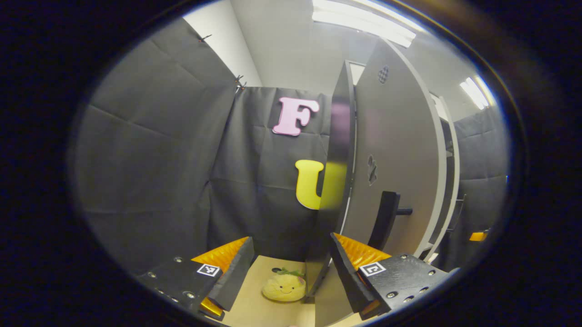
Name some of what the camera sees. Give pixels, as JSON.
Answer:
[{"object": "yellow plush toy", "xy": [284, 288]}, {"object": "counter", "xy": [248, 308]}]

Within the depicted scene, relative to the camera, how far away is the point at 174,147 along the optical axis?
54.5 cm

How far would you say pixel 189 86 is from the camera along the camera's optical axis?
52.2 cm

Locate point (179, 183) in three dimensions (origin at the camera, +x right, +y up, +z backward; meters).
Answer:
(-0.581, -0.110, -0.588)

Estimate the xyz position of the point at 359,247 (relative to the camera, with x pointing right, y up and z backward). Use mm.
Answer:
(63, -86, -102)

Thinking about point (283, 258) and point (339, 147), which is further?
point (283, 258)

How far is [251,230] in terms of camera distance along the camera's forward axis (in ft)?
2.787

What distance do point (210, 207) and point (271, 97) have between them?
1.033m

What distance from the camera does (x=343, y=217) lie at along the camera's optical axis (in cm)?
33.3

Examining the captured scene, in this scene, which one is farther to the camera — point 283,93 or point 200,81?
point 283,93

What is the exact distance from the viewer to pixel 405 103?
0.139 m

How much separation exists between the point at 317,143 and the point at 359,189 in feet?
2.228

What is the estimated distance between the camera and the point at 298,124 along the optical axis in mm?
970

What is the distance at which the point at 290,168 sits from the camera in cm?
91.4

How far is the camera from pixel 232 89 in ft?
3.187

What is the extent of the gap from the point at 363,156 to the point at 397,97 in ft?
0.578

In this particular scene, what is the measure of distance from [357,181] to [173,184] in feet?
2.563

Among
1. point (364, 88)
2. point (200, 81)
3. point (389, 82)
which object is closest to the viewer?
point (389, 82)
